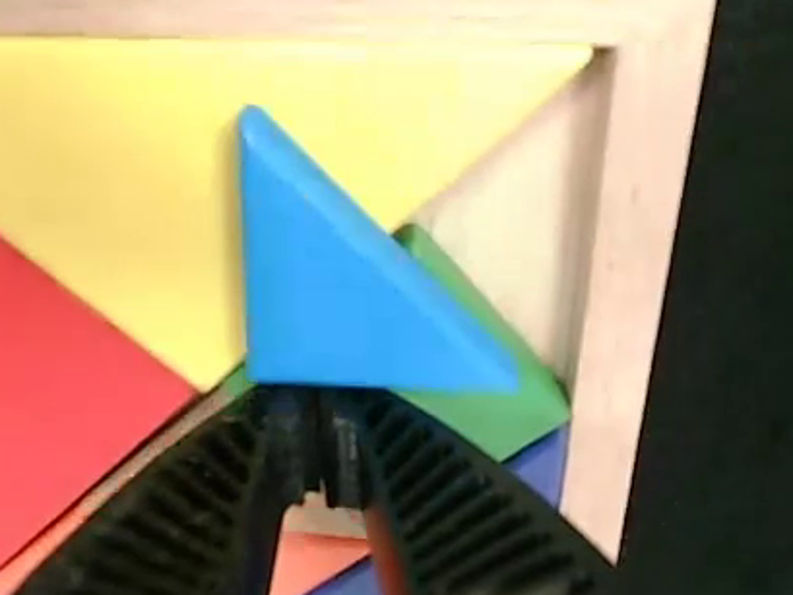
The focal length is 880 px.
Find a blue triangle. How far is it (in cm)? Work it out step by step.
Pixel: (344, 311)
Edge pixels: (255, 379), (392, 238)
Size in pixels = √((392 - 255)² + (379 - 238)²) = 197 px
Real size ≈ 2.8 cm
Depth = focal length · real size / size in pixels = 880 · 2.8 / 197 = 12.5 cm
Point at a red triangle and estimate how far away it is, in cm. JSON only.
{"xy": [6, 396], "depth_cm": 13.0}
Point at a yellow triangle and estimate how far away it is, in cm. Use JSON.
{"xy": [90, 146], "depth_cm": 11.3}
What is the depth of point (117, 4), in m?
0.105
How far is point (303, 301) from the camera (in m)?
0.117
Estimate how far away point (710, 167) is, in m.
0.117
